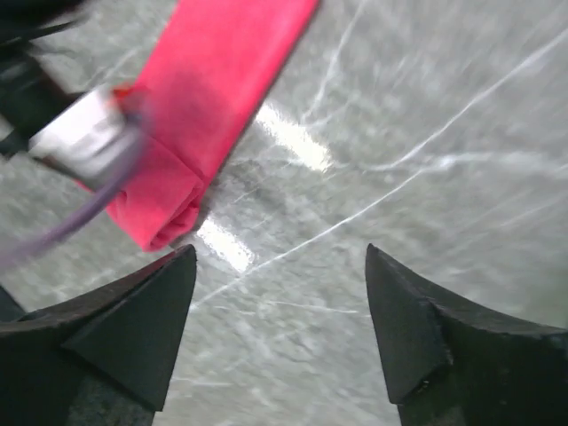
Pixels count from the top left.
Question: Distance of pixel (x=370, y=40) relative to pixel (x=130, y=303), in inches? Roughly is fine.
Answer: 14

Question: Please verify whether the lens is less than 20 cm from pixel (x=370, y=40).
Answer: no

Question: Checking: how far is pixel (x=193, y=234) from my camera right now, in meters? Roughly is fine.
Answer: 0.38

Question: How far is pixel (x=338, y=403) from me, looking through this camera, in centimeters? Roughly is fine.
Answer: 35

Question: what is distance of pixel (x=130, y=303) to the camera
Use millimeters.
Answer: 91

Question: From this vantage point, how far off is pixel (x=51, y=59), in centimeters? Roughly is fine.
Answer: 43

